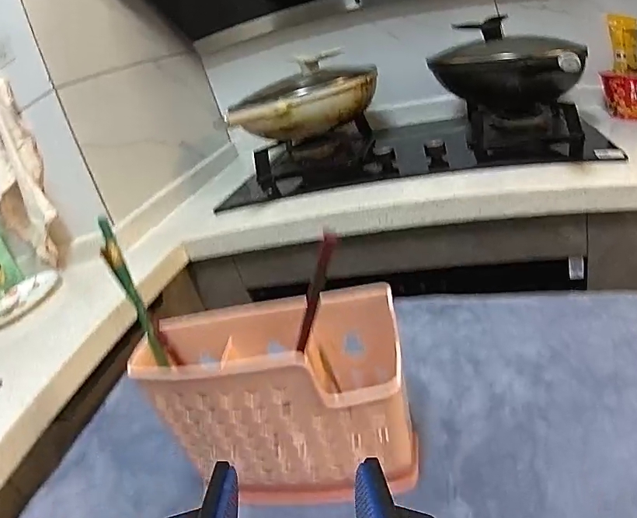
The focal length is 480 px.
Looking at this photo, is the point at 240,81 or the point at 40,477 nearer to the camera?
the point at 40,477

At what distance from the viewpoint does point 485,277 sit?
74.5 cm

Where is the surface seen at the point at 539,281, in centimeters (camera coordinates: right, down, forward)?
(35.6, 2.3, 72.2)

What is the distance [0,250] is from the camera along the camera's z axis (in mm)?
943

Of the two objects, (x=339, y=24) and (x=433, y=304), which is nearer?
(x=433, y=304)

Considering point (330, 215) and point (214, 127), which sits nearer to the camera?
point (330, 215)

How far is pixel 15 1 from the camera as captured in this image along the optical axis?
67.9 centimetres

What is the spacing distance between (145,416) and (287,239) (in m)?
0.386

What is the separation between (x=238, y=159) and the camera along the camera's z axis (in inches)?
53.72

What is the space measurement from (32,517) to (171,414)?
24.7cm

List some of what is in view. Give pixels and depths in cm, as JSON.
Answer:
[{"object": "green chopstick", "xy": [131, 295], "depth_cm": 35.0}, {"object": "pink slotted utensil holder", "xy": [285, 415], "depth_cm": 30.5}]

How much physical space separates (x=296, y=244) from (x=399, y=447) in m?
0.509

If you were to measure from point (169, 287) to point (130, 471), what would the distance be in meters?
0.420

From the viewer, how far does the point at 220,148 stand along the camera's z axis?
1.307 metres

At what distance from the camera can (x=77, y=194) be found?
2.818 feet

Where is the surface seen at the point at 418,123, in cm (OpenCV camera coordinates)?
(24.9, -34.8, 116.7)

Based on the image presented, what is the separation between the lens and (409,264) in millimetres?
764

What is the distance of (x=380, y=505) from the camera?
0.092 metres
